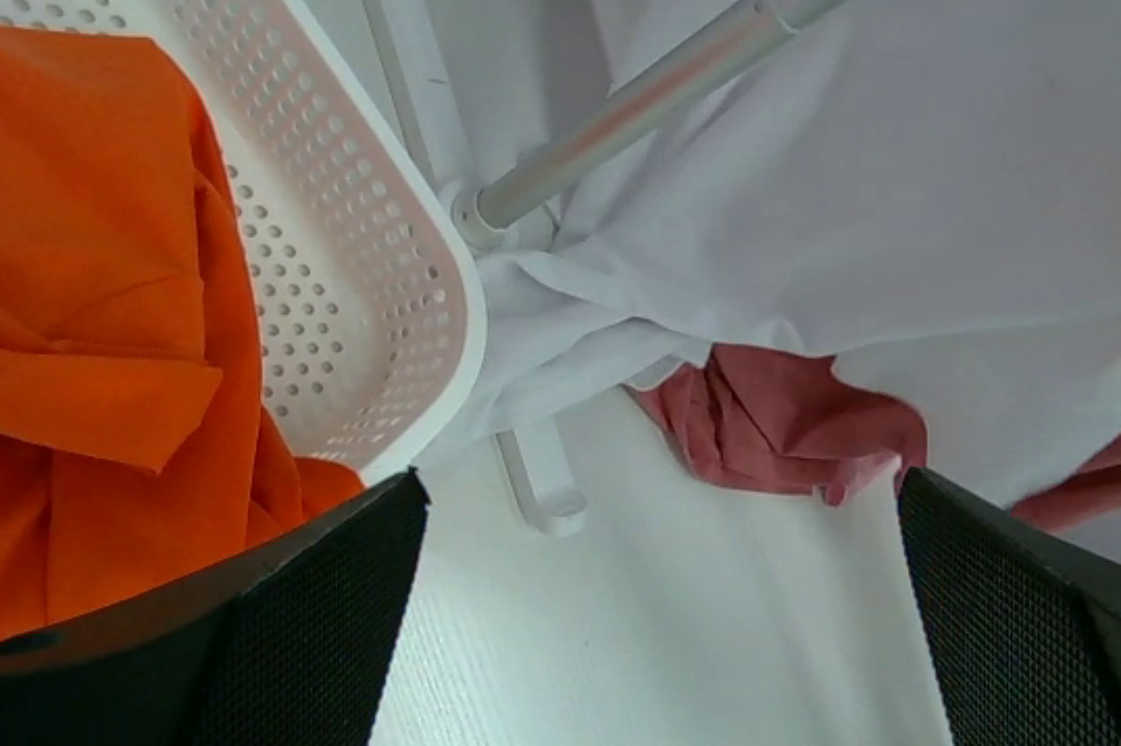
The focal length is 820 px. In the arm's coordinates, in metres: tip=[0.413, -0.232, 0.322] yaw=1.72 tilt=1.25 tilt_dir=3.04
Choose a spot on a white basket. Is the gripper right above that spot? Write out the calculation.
White basket: pixel (371, 305)
Spot straight below the gripper: (273, 572)
Offset right in the image ≈ 0.029 m
Offset up in the image ≈ 0.141 m
Image right, in the arm's axes = (cos(yaw), sin(yaw)) = (cos(1.72), sin(1.72)) = (-0.149, 0.989)
Image up, in the arm's axes = (-sin(yaw), cos(yaw)) = (-0.989, -0.149)
Move = offset right · image right + offset up · image up = 0.029 · (-0.149, 0.989) + 0.141 · (-0.989, -0.149) = (-0.144, 0.008) m
New position = tip + move = (0.413, -0.232) + (-0.144, 0.008) = (0.269, -0.224) m
Distance to move = √((-0.144)² + 0.008²) = 0.144 m
Lined up (within 0.02 m)? 0.144 ≥ 0.02, so no
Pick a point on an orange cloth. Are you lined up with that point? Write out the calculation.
Orange cloth: pixel (144, 465)
Spot straight below the gripper: (273, 572)
Offset right in the image ≈ -0.067 m
Offset up in the image ≈ 0.027 m
Image right, in the arm's axes = (cos(yaw), sin(yaw)) = (cos(1.72), sin(1.72)) = (-0.149, 0.989)
Image up, in the arm's axes = (-sin(yaw), cos(yaw)) = (-0.989, -0.149)
Move = offset right · image right + offset up · image up = -0.067 · (-0.149, 0.989) + 0.027 · (-0.989, -0.149) = (-0.017, -0.070) m
New position = tip + move = (0.413, -0.232) + (-0.017, -0.070) = (0.396, -0.302) m
Distance to move = √((-0.017)² + (-0.070)²) = 0.072 m
Lined up (within 0.02 m)? 0.072 ≥ 0.02, so no
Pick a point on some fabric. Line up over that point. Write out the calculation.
Fabric: pixel (940, 113)
Spot straight below the gripper: (273, 572)
Offset right in the image ≈ 0.205 m
Offset up in the image ≈ 0.199 m
Image right, in the arm's axes = (cos(yaw), sin(yaw)) = (cos(1.72), sin(1.72)) = (-0.149, 0.989)
Image up, in the arm's axes = (-sin(yaw), cos(yaw)) = (-0.989, -0.149)
Move = offset right · image right + offset up · image up = 0.205 · (-0.149, 0.989) + 0.199 · (-0.989, -0.149) = (-0.227, 0.173) m
New position = tip + move = (0.413, -0.232) + (-0.227, 0.173) = (0.186, -0.059) m
Distance to move = √((-0.227)² + 0.173²) = 0.285 m
Already lined up (within 0.02 m)? 0.285 ≥ 0.02, so no
